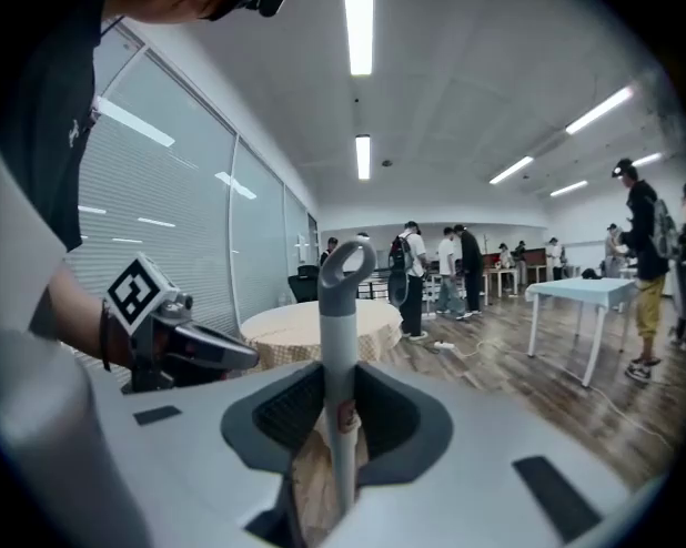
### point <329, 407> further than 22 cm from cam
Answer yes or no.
no

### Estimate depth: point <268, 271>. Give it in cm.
172.1 cm

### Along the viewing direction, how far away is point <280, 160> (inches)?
82.3 in

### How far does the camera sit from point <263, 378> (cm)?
7.2 cm

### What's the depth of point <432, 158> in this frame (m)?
3.215 m

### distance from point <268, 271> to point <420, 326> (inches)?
80.0 in

